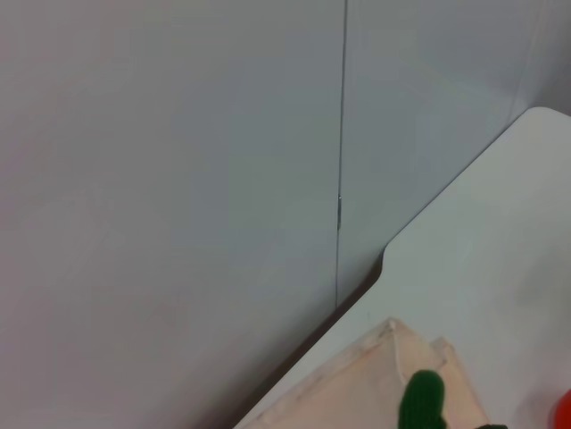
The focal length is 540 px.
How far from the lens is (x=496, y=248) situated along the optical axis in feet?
2.14

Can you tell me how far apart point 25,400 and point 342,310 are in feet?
1.30

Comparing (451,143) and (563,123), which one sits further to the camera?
(563,123)

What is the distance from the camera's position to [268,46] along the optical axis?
34.3 centimetres

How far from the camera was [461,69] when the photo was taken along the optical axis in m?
0.58

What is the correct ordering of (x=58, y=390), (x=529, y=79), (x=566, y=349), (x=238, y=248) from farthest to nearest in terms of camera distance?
(x=529, y=79), (x=566, y=349), (x=238, y=248), (x=58, y=390)

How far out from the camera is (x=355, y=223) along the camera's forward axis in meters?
0.57

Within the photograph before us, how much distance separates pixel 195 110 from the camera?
0.33 meters

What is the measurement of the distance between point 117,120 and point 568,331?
510 mm

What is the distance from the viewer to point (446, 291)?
0.62 m

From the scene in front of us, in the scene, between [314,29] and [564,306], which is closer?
[314,29]

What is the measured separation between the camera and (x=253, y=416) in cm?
53.1

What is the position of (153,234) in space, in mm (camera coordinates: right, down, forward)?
(-81, 11, 350)

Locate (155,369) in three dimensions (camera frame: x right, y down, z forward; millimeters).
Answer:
(-97, 119, 427)

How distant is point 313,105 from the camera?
1.348ft

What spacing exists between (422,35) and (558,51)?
43.5cm

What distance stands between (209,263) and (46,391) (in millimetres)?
136

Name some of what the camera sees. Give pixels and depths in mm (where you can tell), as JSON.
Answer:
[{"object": "orange", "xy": [564, 411], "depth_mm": 502}, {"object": "green handle", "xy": [421, 402]}]
